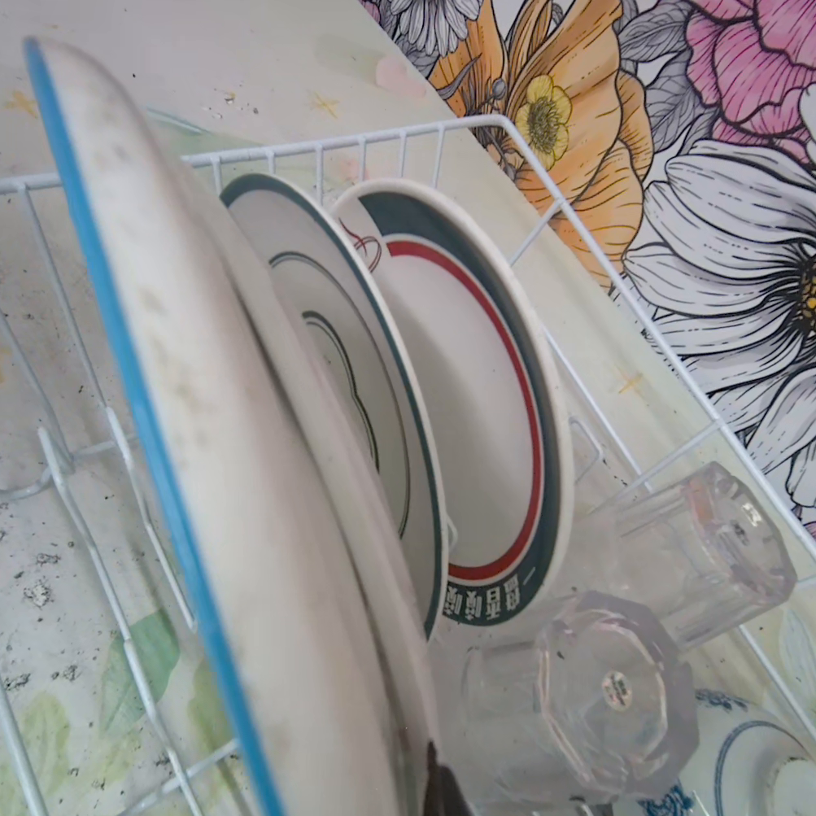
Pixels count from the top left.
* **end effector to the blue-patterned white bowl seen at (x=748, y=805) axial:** 90 millimeters
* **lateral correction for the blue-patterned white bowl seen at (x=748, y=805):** right
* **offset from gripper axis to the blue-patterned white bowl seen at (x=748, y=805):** 158 millimeters right, 135 millimeters down
